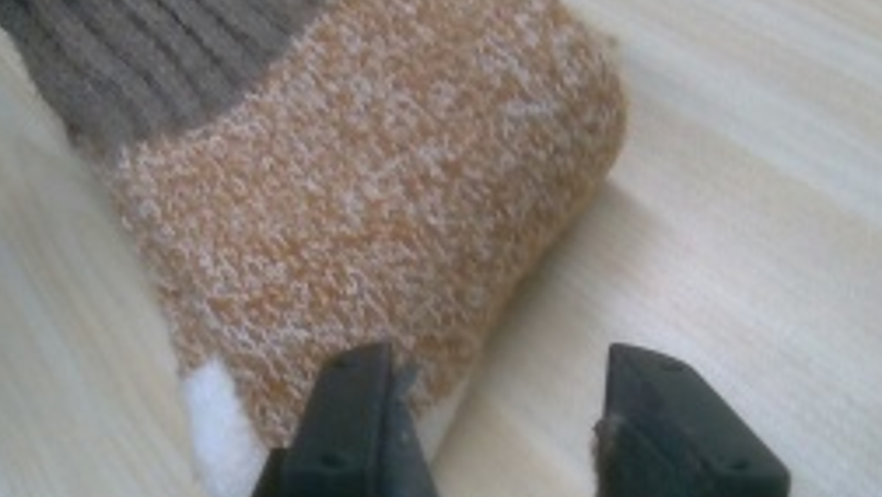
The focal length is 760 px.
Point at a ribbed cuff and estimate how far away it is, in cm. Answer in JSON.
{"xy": [148, 19], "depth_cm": 16.5}
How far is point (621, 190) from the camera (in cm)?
17.8
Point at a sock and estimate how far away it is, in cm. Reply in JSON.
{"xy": [334, 99], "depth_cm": 14.8}
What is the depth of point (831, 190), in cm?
16.1
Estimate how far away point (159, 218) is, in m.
0.150
